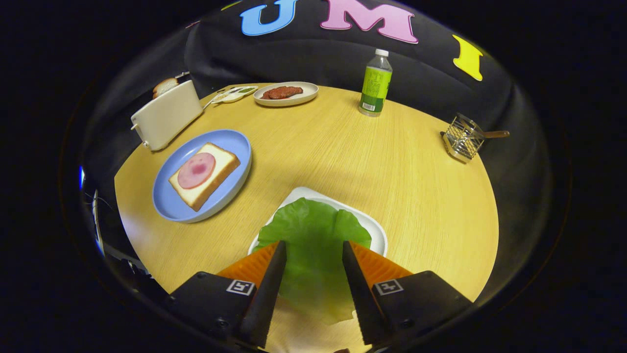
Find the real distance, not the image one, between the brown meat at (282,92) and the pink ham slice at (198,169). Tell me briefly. ~0.370 m
